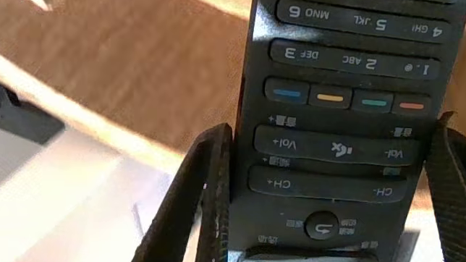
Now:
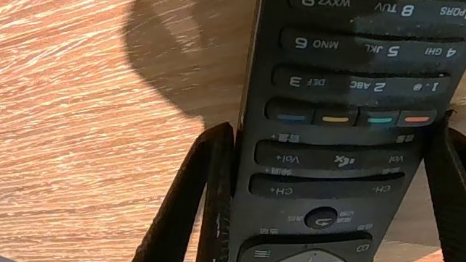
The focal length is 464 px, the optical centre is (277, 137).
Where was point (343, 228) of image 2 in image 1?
moved
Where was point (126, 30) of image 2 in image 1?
out of view
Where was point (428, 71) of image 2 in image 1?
on the gripper
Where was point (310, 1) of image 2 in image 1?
moved
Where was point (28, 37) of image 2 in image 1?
out of view
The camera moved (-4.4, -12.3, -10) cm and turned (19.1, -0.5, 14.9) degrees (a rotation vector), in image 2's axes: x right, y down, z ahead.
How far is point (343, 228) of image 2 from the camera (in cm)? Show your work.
Match in image 1: it moved, so can't triangulate
Depth ≈ 11.7 cm
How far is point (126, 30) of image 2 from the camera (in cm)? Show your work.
Match in image 1: out of view, so can't triangulate
Depth ≈ 12.4 cm
